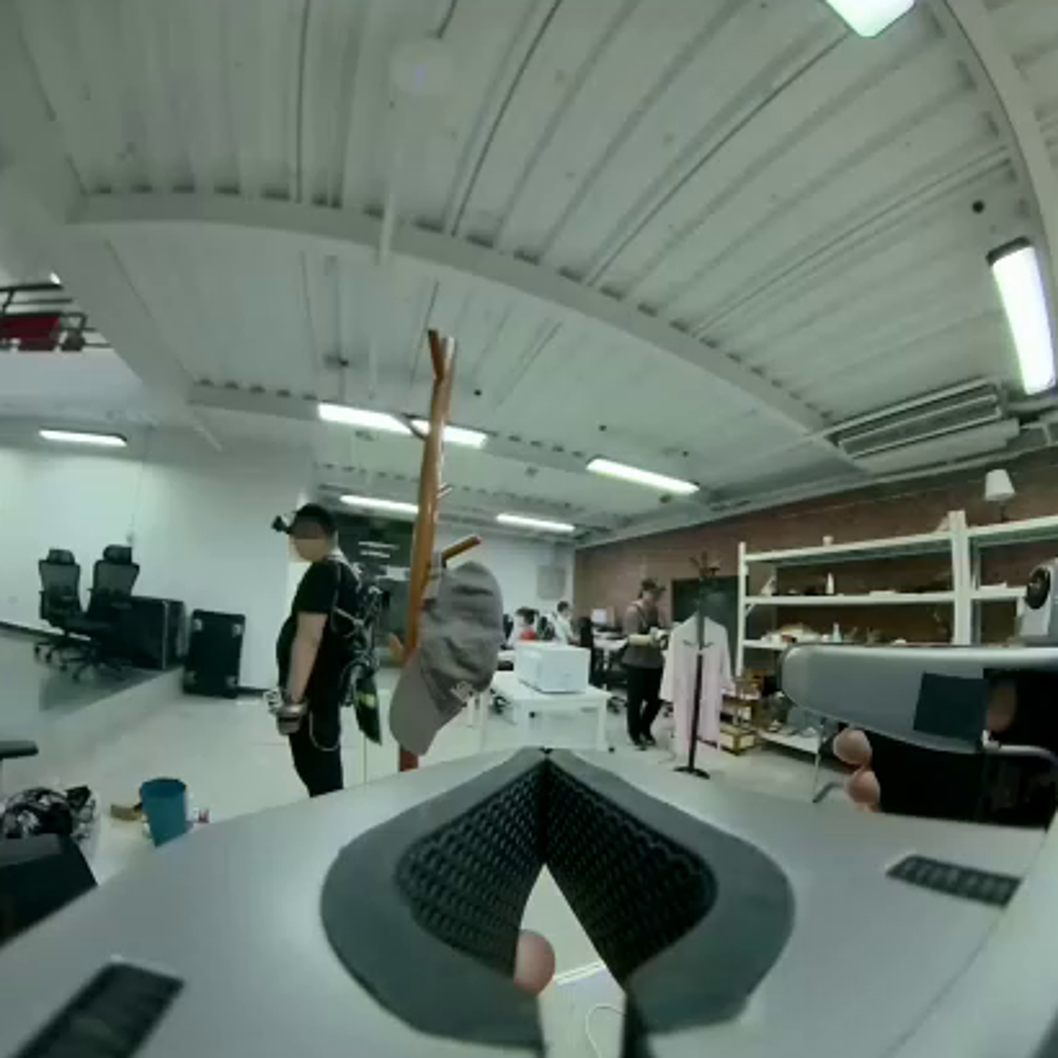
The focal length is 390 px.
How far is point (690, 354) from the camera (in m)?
1.99
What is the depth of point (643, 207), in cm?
126.5
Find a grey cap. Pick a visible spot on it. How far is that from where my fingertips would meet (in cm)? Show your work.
Where the fingertips would meet: at (564, 741), depth ≈ 11.0 cm
Grey cap: at (458, 659), depth ≈ 50.7 cm
Ahead = object depth - fingertip depth = 50.7 - 11.0 = 39.7 cm
Right of the fingertips ≈ -11.4 cm
Down from the fingertips ≈ 7.7 cm
Straight-line distance = √(ahead² + right² + down²) = √(39.7² + (-11.4)² + 7.7²) = 42.0 cm
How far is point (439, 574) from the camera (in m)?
0.55
